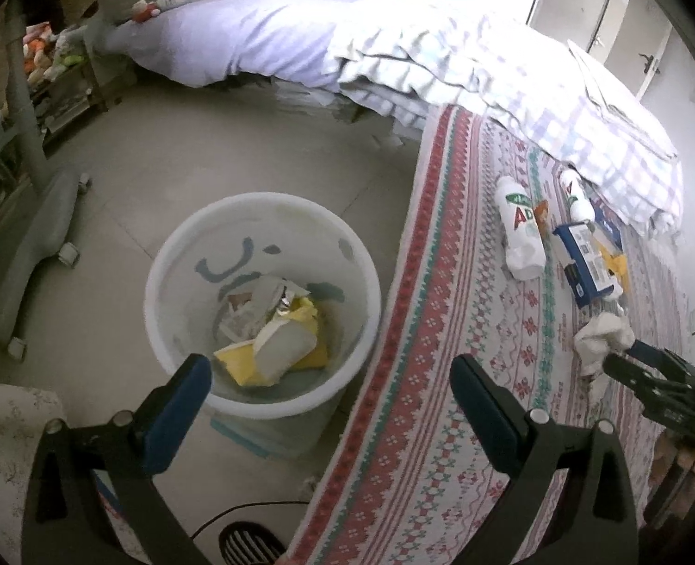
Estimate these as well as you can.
Q1. Which is closer: point (324, 513), the round white plastic bin located at (263, 306)?
[A] point (324, 513)
[B] the round white plastic bin located at (263, 306)
A1. A

Q2. distance camera point (91, 239)
[A] 108 centimeters
[B] 50 centimeters
A2. B

Q3. Point (409, 306) further away than point (253, 450)?
[A] No
[B] Yes
A3. A

Q4. So how far away from us is point (249, 310) in this picture?
[A] 51 centimeters
[B] 32 centimeters
A4. B

Q5. how far between the round white plastic bin located at (263, 306) and point (324, 513)
[A] 35 centimeters
[B] 24 centimeters
A5. B

Q6. How much distance separates the camera from point (457, 151)?
[A] 30 centimeters
[B] 45 centimeters
A6. A

